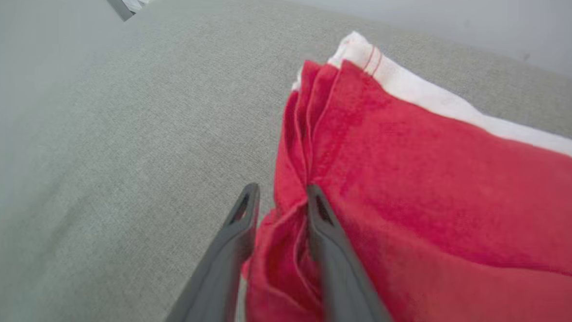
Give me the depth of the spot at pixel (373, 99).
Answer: ~0.153 m
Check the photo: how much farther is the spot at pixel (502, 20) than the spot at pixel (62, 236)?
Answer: ~0.102 m
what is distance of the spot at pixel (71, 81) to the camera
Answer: ~0.299 m
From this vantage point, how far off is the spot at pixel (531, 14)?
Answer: ~0.266 m
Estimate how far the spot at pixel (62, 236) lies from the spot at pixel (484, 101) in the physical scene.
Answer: ~0.352 m
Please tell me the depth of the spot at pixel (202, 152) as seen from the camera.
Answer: ~0.191 m
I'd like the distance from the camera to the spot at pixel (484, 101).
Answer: ~0.178 m
